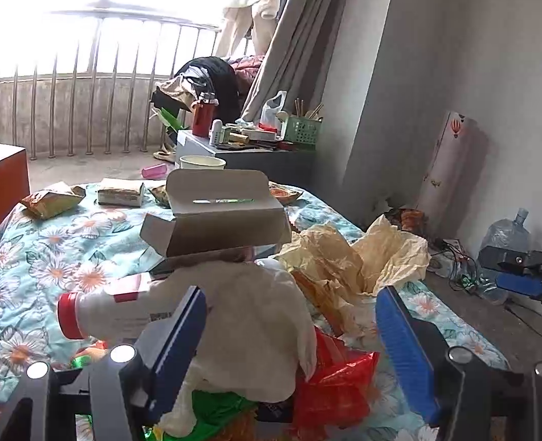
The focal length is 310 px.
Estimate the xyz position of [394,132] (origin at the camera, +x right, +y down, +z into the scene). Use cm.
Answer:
(70.3, -50.1, 164.9)

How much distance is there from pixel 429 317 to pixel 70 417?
42.9cm

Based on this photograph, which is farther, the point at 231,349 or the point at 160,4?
the point at 160,4

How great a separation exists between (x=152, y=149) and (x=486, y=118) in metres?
2.38

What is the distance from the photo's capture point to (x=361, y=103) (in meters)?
1.40

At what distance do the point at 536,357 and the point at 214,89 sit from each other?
2111 millimetres

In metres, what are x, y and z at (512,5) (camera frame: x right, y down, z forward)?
(1.382, -1.251, 1.077)

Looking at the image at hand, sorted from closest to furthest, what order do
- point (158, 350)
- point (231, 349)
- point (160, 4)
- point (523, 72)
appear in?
point (158, 350) → point (231, 349) → point (523, 72) → point (160, 4)

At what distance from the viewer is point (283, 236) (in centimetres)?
22.2

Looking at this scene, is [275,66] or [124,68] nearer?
[275,66]

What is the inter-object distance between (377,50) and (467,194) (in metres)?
0.97

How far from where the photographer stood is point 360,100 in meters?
1.41

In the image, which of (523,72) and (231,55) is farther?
(231,55)

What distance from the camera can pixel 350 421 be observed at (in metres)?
0.22

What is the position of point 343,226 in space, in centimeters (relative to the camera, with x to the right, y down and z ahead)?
(13.3, 1.1, 56.6)

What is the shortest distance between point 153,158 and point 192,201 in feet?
7.31

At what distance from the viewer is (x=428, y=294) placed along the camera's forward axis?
0.44 meters

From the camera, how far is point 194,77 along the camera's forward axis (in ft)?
5.19

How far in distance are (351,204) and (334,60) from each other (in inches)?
31.39

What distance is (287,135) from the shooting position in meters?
1.45

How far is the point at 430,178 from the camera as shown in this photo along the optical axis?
1.56 m

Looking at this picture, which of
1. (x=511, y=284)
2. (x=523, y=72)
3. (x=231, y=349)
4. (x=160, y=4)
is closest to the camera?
(x=231, y=349)

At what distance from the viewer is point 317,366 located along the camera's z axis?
24.1 centimetres
